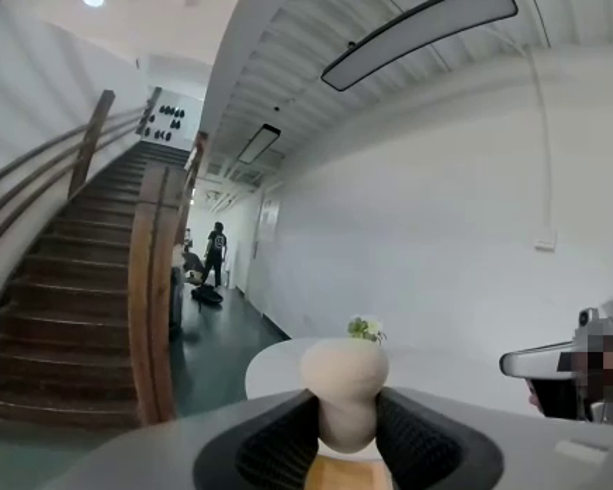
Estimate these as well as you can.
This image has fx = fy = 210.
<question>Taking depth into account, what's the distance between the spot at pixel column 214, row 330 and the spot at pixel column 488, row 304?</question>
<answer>106.5 inches</answer>
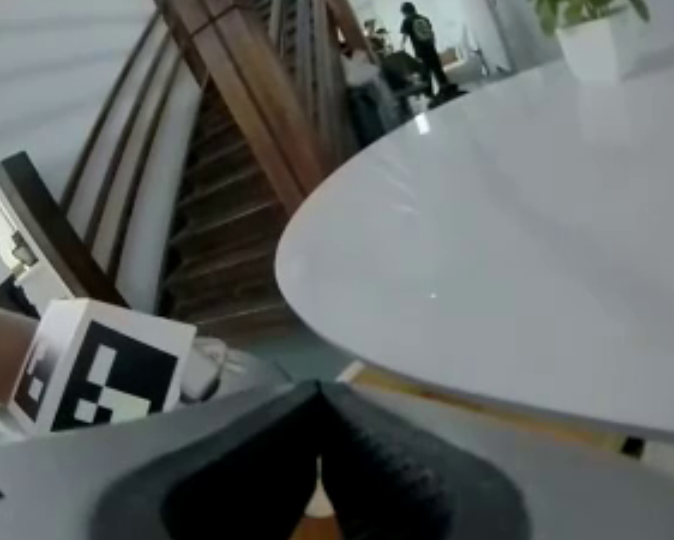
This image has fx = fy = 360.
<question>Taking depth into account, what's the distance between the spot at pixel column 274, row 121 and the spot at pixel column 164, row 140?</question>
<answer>73.8 inches</answer>
